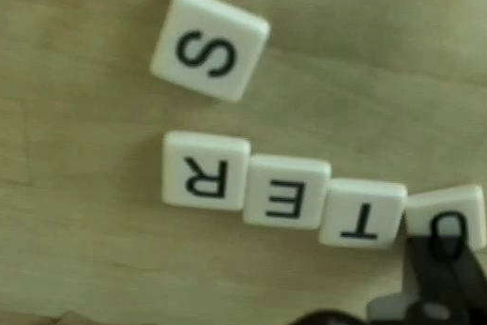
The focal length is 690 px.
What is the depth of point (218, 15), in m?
0.129
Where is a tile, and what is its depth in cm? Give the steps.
Pixel: (213, 34)
Edges: (162, 28), (255, 64)
Span in pixels = √((255 − 162)² + (64 − 28)²) = 100 px
Real span ≈ 1.9 cm
Distance = focal length × real span ÷ span in pixels = 690 × 1.9 ÷ 100 = 13.1 cm
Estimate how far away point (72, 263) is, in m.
0.177
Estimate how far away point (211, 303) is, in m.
0.189
